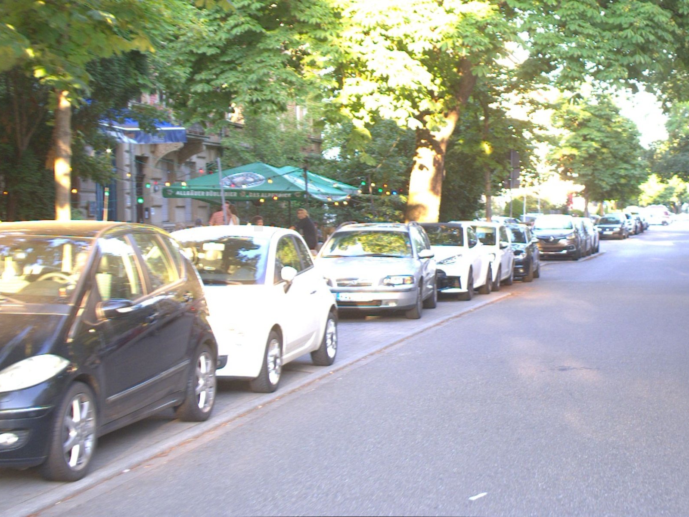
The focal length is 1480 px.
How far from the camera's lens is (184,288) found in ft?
36.0

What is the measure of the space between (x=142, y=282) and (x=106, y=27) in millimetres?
5550

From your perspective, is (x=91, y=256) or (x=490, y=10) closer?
(x=91, y=256)

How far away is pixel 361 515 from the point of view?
772cm

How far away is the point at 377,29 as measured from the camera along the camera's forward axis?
98.4ft

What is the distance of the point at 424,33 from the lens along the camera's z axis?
28874mm

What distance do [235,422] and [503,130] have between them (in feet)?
119

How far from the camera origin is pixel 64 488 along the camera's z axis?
8759 millimetres

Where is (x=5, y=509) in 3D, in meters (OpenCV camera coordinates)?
(-1.87, 1.38, 8.16)

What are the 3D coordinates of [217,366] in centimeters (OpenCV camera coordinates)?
(-101, 85, 1167)

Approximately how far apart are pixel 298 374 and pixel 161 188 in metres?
31.3

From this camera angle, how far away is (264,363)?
42.9 feet

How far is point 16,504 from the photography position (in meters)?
8.29

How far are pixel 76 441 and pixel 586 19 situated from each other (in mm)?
23408

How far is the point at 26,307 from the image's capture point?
362 inches

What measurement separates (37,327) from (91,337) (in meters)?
0.37

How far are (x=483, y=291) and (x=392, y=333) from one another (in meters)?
9.59

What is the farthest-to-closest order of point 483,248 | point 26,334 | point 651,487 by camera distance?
point 483,248, point 26,334, point 651,487

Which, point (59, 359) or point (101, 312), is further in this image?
point (101, 312)

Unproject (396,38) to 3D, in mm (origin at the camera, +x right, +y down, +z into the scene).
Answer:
(991, -4143, 28042)

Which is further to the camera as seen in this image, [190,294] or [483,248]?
[483,248]

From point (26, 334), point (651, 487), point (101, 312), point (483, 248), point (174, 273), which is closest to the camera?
point (651, 487)

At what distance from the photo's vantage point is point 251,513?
311 inches
